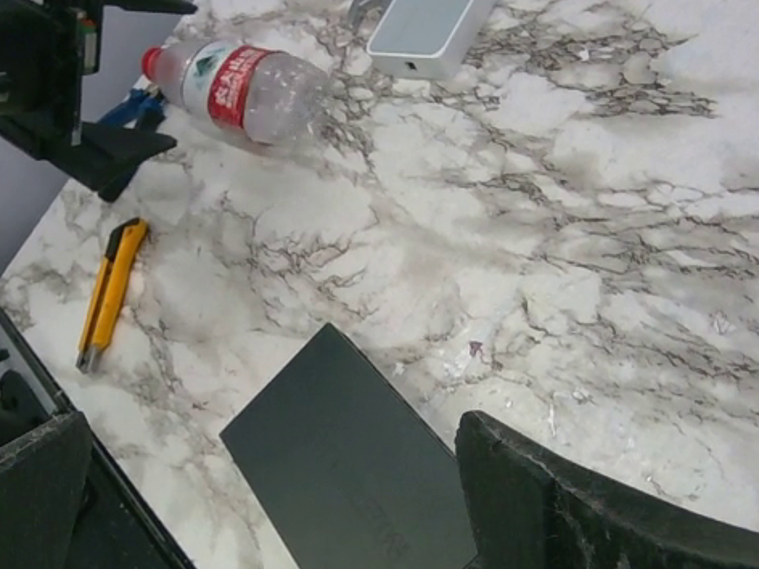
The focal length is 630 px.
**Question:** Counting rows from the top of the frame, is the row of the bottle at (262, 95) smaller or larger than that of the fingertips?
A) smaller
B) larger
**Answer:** A

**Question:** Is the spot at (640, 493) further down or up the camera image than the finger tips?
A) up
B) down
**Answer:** B

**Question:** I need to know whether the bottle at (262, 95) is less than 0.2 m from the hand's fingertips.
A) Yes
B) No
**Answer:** B

